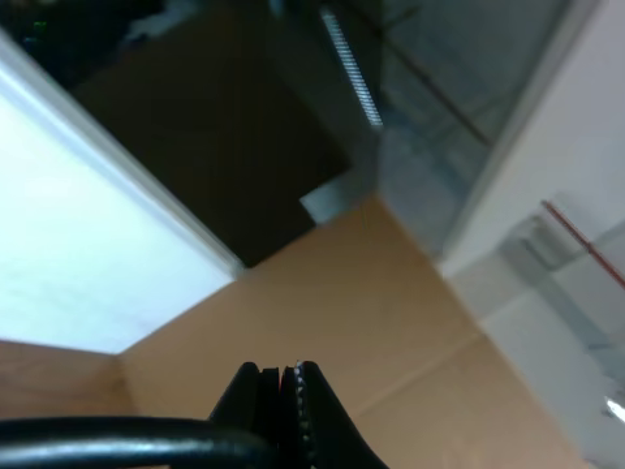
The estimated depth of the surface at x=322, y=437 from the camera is 2.4 inches.
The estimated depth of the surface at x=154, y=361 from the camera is 40.0 inches.
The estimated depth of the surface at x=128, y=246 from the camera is 26.8 inches.
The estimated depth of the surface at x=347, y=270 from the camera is 40.5 inches.
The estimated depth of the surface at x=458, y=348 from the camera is 37.1 inches.
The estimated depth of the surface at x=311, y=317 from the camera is 39.5 inches.
